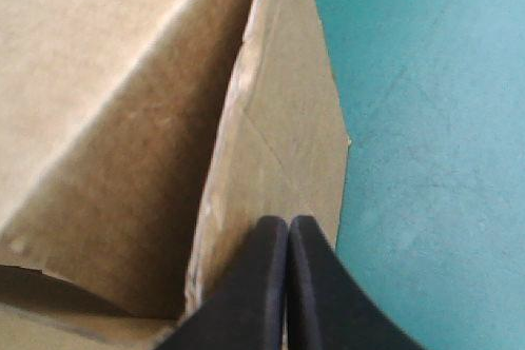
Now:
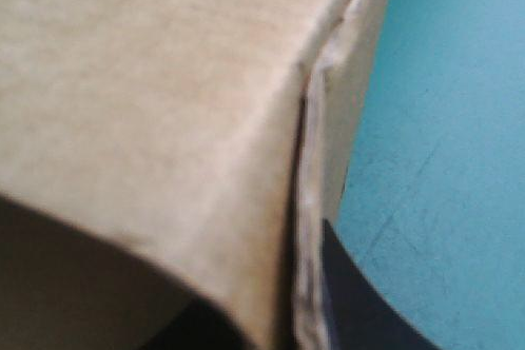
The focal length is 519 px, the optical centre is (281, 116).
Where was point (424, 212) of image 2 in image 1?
[436, 61]
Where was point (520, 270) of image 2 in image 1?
[520, 106]
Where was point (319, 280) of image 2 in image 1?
on the gripper
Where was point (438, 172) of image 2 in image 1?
[452, 21]
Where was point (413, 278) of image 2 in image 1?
[421, 120]
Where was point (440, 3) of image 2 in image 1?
out of view
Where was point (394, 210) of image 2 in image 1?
[408, 61]
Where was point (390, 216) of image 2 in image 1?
[404, 67]
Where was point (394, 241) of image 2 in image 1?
[406, 90]
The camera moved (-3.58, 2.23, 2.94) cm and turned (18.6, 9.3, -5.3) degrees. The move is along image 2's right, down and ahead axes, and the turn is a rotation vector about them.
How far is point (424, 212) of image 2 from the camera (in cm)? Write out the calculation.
Match in image 1: (436, 61)
Lens distortion: small
Corrected for the turn = (436, 61) rotated by (-18.6, -9.3, 5.3) degrees = (346, 241)
Parallax in x = 346 - 424 = -78 px
Pixels from centre = 346 - 281 = 65 px
Depth = (focal length * move right - pixels from centre * move ahead) / parallax = (519 * (-3.58) - 65 * 2.94) / (-78) = (-1858.02 - 191.1) / (-78) = -2049.12 / (-78) = 26.3 cm
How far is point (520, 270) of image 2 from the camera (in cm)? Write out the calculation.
Match in image 1: (520, 106)
Lens distortion: small
Corrected for the turn = (520, 106) rotated by (-18.6, -9.3, 5.3) degrees = (425, 294)
Parallax in x = 425 - 520 = -95 px
Pixels from centre = 425 - 281 = 144 px
Depth = (focal length * move right - pixels from centre * move ahead) / parallax = (519 * (-3.58) - 144 * 2.94) / (-95) = (-1858.02 - 423.36) / (-95) = -2281.38 / (-95) = 24.0 cm
